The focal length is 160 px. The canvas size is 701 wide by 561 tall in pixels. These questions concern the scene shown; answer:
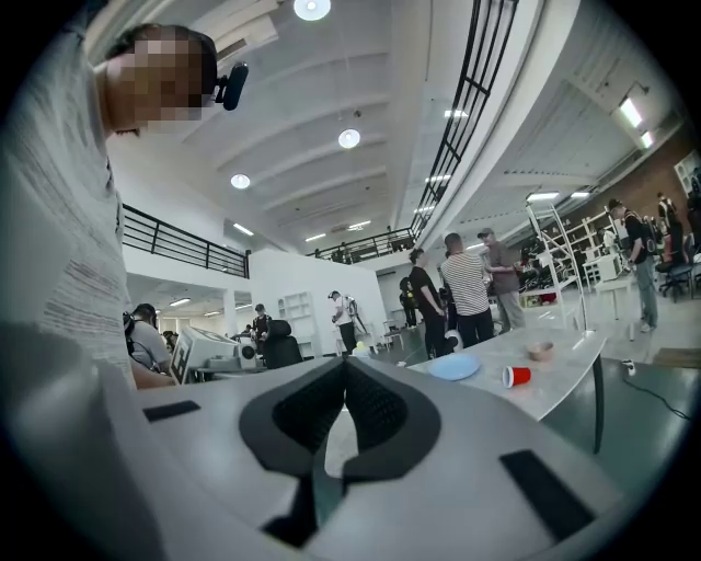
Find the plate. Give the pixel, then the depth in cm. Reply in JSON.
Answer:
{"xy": [454, 366], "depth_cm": 67.3}

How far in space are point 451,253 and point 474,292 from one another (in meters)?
0.474

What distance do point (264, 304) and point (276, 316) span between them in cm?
56.1

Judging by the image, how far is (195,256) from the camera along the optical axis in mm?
3300

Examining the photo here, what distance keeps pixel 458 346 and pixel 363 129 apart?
6.048 meters

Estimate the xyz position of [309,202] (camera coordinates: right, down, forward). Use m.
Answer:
(-1.672, -3.181, 6.685)

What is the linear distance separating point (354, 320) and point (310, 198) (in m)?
5.281

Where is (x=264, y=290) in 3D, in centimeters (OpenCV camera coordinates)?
(-254.1, 46.3, 468.9)

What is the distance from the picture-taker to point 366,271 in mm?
4586

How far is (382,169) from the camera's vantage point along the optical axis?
5781 mm

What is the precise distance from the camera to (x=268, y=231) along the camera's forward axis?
6.879m

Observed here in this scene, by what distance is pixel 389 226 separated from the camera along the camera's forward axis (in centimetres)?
865.9

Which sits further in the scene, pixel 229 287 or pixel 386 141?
pixel 386 141

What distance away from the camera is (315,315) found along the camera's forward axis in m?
4.369

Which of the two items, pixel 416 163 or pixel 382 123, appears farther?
pixel 416 163

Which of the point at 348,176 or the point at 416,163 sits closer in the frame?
the point at 416,163

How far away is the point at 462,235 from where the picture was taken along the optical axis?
13.323ft

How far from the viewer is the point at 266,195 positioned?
18.661 ft
